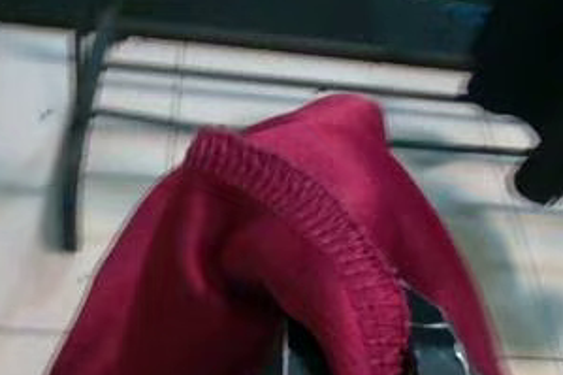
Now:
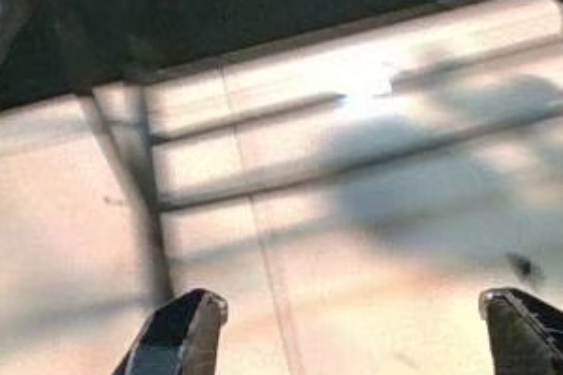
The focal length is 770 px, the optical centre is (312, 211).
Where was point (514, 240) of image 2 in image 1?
hidden
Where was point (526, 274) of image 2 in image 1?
hidden
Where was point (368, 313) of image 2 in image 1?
hidden
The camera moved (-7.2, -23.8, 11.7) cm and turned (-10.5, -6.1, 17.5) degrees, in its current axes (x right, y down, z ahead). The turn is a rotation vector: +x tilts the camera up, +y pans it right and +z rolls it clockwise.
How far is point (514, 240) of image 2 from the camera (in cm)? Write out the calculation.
Match in image 1: hidden, so can't triangulate
Depth ≈ 95.6 cm
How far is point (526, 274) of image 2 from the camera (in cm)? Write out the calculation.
Match in image 1: hidden, so can't triangulate
Depth ≈ 92.9 cm
